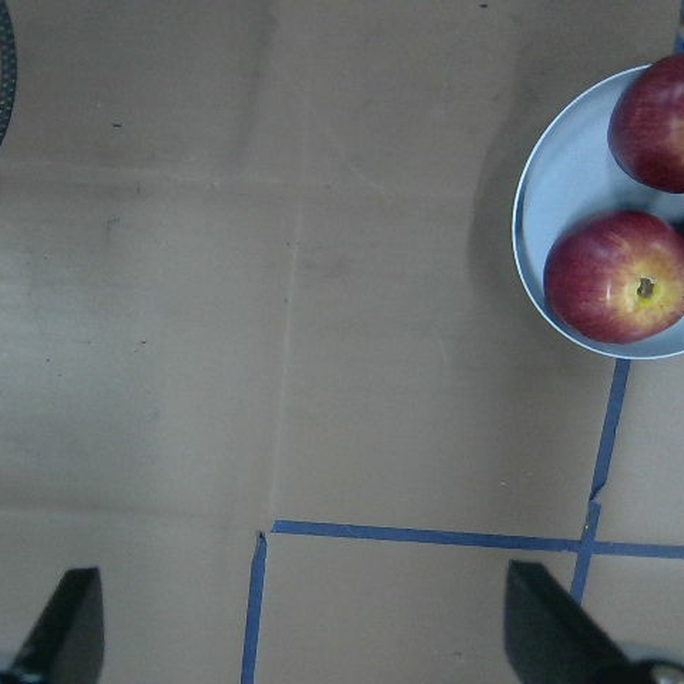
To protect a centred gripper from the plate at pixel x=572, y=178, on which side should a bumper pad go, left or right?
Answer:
right
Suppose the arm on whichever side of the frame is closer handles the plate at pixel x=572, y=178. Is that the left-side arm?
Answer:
no
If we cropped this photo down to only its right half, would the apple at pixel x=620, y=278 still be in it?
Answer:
yes
